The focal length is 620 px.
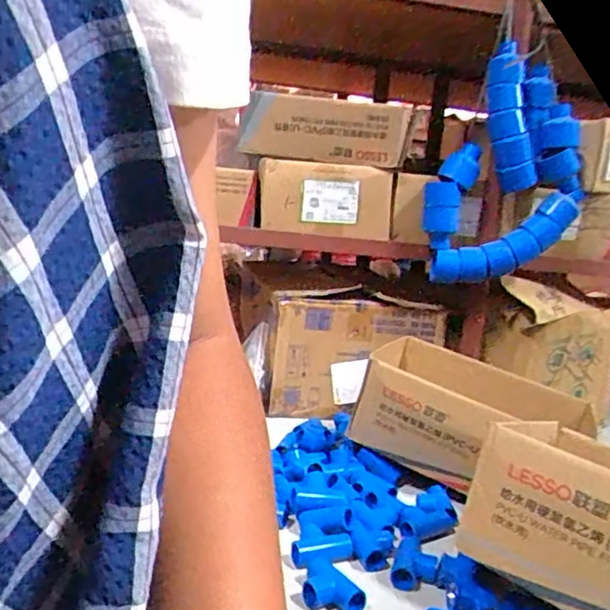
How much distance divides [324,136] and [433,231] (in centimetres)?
24.8

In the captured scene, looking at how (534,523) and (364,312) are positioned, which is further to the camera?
(364,312)

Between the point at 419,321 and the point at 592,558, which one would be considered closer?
the point at 592,558

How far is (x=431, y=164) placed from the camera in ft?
4.513

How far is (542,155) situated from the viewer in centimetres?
106.6

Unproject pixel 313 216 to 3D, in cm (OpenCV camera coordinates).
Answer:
(1.5, -14.9, 105.2)

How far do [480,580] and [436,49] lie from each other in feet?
3.127

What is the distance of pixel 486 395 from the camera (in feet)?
3.219

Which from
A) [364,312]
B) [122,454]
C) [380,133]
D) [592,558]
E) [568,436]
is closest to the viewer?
[122,454]

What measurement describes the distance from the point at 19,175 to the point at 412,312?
1.019 meters

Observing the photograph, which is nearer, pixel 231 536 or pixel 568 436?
pixel 231 536

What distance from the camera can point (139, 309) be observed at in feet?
0.694

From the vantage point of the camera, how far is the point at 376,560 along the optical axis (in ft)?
2.170

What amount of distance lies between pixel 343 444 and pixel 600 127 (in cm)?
76.5

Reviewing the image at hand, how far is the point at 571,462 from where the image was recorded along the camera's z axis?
0.533 metres

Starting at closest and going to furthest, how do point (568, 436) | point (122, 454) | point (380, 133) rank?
point (122, 454)
point (568, 436)
point (380, 133)

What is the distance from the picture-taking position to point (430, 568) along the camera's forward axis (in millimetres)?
646

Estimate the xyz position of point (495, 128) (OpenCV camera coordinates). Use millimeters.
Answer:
(344, -318, 1125)

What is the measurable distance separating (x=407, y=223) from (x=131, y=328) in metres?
0.940

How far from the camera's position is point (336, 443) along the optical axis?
2.973ft

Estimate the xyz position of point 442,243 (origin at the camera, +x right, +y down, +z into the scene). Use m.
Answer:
(0.234, -0.105, 1.060)

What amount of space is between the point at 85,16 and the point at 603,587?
537 millimetres

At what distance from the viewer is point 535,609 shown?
21.37 inches
